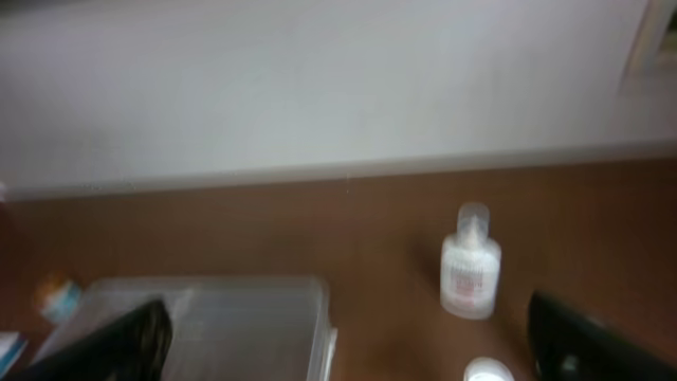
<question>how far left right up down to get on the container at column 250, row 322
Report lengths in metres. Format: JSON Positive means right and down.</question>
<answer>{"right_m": -0.112, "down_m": 0.269}</answer>
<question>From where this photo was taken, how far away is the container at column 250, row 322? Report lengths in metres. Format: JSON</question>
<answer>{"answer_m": 0.442}</answer>
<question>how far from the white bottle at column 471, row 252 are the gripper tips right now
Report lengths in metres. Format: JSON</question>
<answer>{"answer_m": 0.311}</answer>
